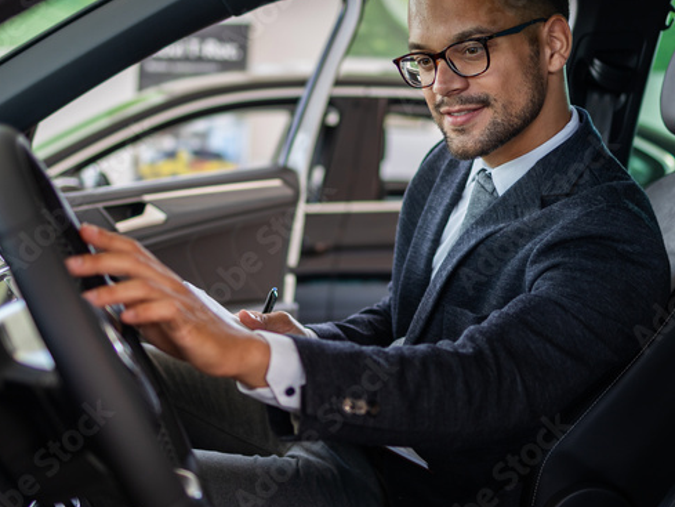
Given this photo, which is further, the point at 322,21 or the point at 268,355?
the point at 322,21

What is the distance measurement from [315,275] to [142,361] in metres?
2.95

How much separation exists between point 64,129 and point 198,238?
0.45m

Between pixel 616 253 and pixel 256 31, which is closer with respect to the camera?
pixel 616 253

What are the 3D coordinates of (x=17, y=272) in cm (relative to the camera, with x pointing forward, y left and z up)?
(84, 24, -1)

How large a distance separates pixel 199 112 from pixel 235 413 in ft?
7.50

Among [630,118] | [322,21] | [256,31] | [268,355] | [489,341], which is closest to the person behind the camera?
[268,355]

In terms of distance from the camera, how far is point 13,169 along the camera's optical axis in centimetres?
88

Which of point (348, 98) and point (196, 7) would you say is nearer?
point (196, 7)

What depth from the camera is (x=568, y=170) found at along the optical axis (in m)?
1.69

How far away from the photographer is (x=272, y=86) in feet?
14.1

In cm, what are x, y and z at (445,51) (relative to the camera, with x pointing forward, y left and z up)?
(169, -17, 32)

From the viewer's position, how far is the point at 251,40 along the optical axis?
18.6ft

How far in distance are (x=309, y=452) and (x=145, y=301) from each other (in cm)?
86

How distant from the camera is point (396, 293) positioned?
2017mm

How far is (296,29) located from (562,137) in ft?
15.8

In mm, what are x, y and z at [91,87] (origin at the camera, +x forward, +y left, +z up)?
(1995, 447, 302)

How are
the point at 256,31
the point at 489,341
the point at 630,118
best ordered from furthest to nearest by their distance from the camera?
the point at 256,31
the point at 630,118
the point at 489,341

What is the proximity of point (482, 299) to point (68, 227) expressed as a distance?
2.86ft

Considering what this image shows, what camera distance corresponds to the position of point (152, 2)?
6.44ft

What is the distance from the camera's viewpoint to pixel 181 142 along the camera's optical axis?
5369mm

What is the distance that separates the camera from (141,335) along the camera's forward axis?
1187mm

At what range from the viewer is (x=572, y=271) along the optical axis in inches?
58.8
